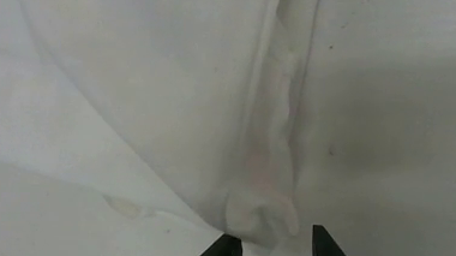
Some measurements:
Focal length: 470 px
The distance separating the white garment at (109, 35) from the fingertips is 10 cm.
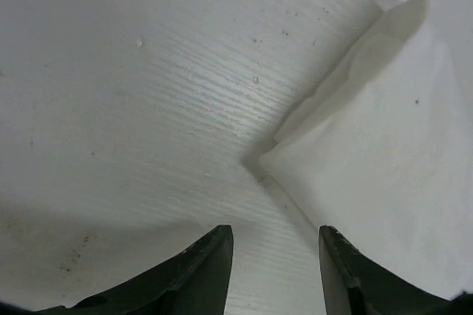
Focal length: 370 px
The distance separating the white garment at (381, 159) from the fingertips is 8 cm.
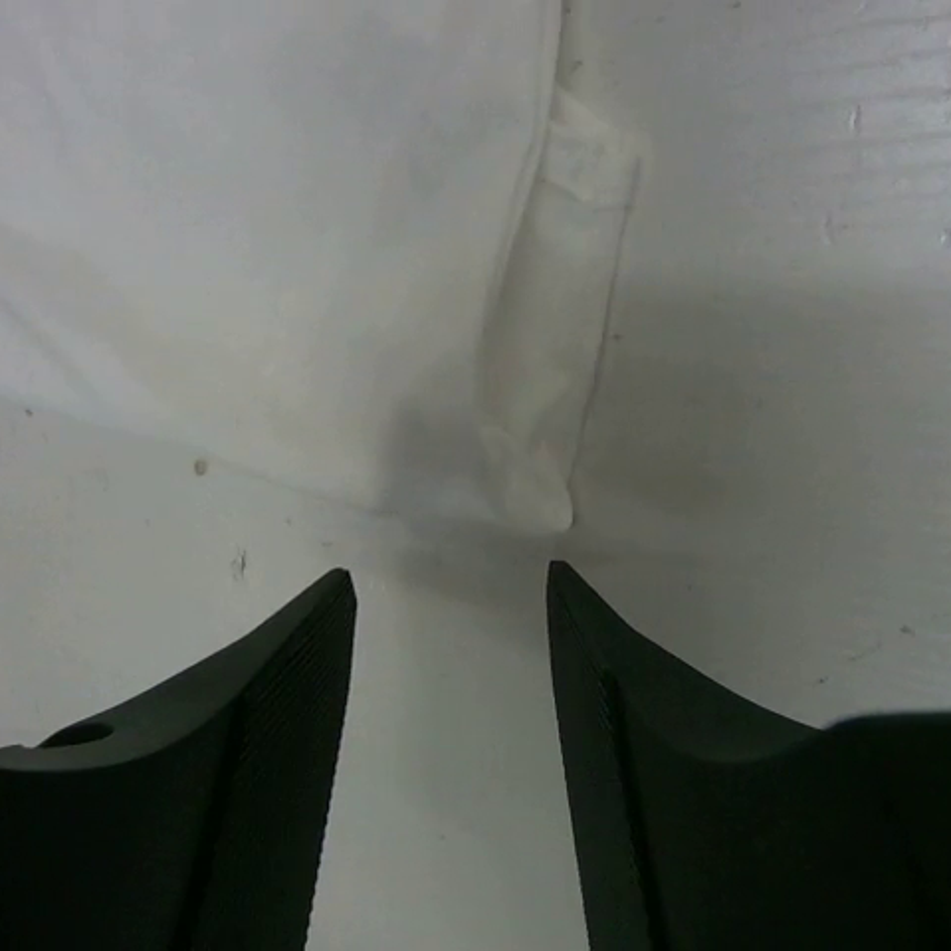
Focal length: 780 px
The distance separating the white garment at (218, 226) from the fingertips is 10 cm.
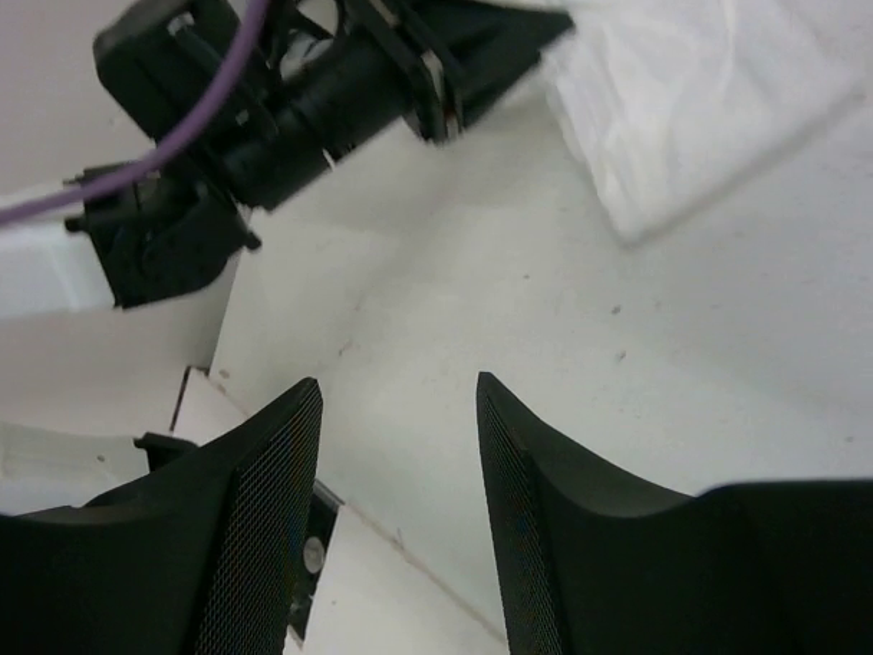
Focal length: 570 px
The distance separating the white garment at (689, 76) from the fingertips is 28 cm.
